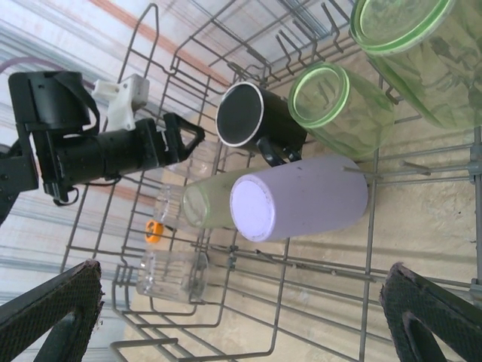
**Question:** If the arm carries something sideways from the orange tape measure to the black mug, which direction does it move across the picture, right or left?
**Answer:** Right.

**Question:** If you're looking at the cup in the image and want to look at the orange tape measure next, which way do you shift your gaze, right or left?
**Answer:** Left.

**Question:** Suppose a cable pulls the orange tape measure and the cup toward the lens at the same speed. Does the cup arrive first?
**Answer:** Yes.

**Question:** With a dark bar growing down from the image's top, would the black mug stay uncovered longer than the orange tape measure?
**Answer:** No.

